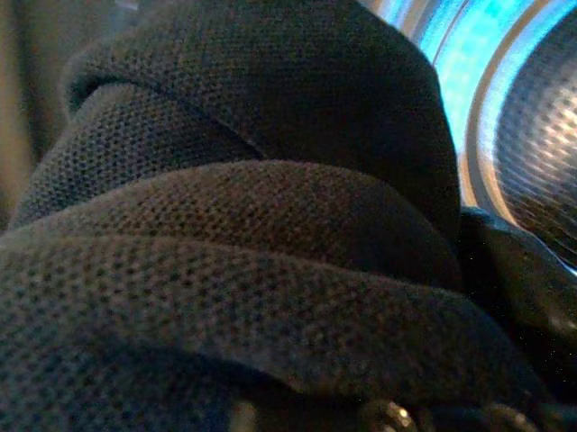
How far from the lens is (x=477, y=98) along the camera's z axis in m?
0.436

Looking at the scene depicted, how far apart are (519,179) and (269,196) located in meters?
0.461

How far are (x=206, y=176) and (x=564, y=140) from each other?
1.518ft

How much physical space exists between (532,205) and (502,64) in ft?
0.538

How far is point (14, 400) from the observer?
0.165ft

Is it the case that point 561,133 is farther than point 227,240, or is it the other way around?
point 561,133

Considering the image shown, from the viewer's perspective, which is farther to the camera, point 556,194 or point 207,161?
point 556,194

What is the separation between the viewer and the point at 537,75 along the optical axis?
397 mm

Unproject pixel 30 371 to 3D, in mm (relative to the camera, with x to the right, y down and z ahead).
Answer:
(-36, 22, 51)

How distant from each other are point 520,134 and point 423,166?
0.428m

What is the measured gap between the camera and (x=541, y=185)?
407 mm

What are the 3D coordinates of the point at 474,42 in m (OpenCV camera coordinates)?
(0.215, -0.196, 0.419)

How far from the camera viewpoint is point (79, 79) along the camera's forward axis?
0.212 feet

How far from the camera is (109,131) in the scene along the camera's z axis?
5.7cm

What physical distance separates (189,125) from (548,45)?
464 millimetres

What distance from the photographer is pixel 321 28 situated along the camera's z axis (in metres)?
0.061

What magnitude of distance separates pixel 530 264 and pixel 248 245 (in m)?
0.050

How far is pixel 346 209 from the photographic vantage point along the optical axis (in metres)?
0.055

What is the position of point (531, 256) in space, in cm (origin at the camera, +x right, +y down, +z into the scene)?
(4.4, 0.8, 6.5)

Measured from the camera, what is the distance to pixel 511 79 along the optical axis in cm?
41.1
